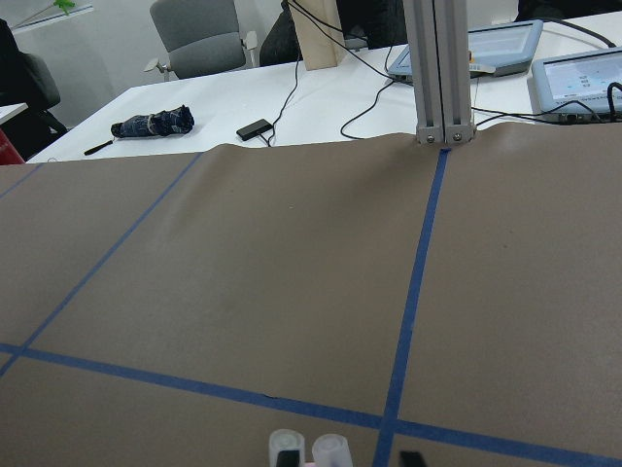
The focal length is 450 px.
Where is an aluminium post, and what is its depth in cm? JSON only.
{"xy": [439, 68], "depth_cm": 50.9}
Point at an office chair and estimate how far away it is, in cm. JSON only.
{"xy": [199, 33], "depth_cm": 242.9}
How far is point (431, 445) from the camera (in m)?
0.295
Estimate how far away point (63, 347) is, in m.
0.465
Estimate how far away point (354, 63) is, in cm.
119.2
